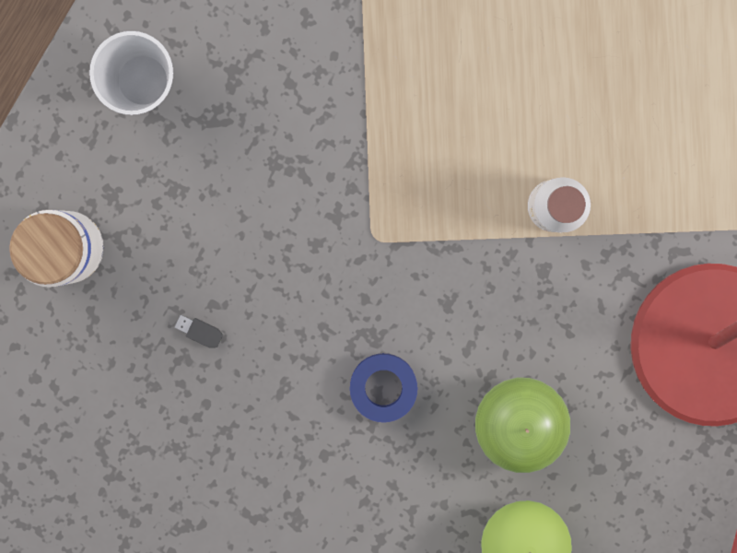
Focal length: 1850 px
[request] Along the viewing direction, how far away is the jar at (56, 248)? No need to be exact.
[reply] Close to 1.5 m.
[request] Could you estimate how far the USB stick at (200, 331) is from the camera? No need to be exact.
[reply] Somewhere near 1.6 m.
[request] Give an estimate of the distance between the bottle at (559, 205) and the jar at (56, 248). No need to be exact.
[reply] About 0.4 m, straight-line.
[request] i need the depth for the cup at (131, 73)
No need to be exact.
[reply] Depth: 1.6 m.
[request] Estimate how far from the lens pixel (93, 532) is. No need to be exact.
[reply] I'd say 1.6 m.
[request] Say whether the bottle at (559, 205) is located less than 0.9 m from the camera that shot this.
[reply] no
